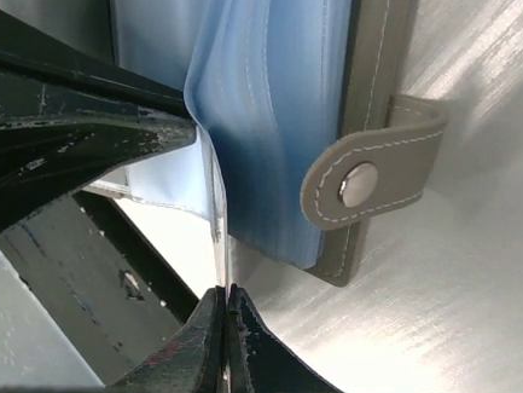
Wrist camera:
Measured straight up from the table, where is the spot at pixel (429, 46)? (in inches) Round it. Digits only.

0

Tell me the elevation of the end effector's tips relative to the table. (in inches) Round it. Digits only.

1

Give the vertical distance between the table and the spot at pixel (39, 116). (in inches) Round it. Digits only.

2

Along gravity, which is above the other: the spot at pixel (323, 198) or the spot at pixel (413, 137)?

spot at pixel (323, 198)

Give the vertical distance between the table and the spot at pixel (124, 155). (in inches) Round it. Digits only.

1

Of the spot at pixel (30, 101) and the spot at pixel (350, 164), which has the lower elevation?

spot at pixel (350, 164)

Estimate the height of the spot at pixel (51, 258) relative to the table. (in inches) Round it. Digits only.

0

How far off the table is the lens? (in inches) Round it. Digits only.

5

